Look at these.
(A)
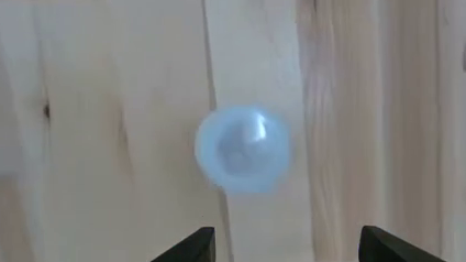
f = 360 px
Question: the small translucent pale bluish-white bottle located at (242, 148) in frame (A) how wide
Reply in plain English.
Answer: A gripper closing on the small translucent pale bluish-white bottle located at (242, 148) in frame (A) needs an opening of about 3.3 centimeters.

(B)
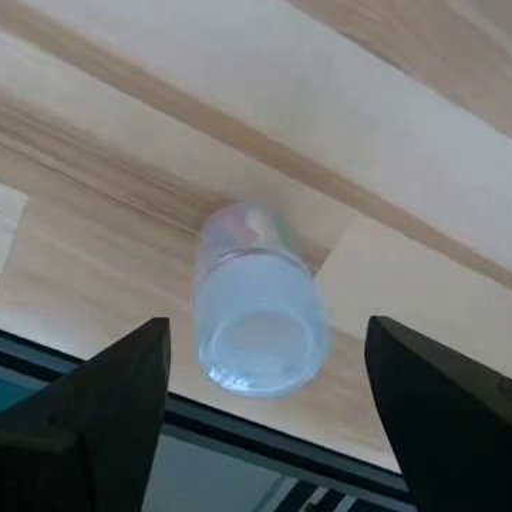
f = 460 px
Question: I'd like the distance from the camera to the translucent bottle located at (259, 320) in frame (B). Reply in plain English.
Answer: By my estimate, the translucent bottle located at (259, 320) in frame (B) is 11.3 centimeters from the camera.

